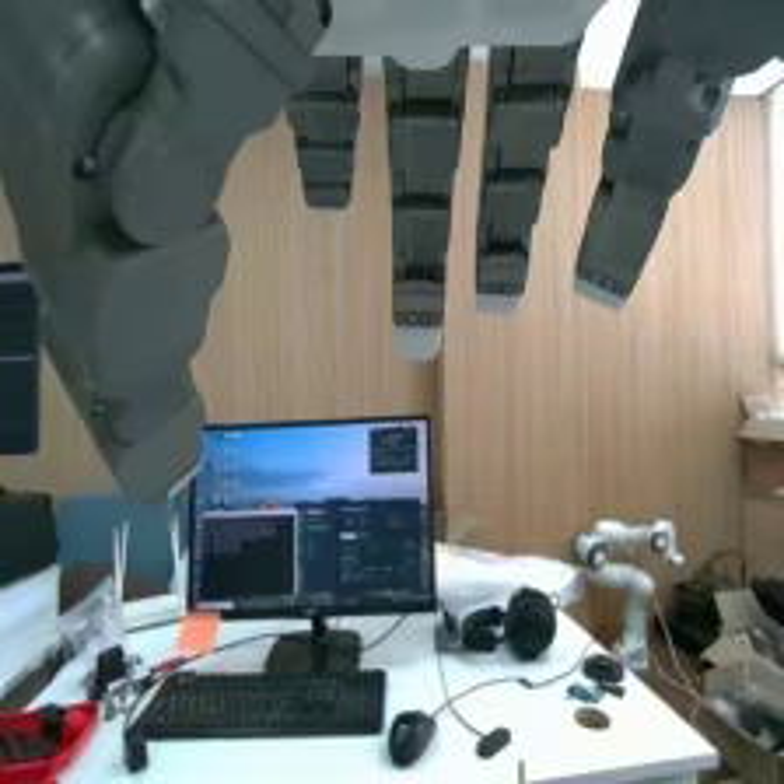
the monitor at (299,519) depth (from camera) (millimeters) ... 1061
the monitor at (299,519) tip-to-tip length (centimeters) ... 53
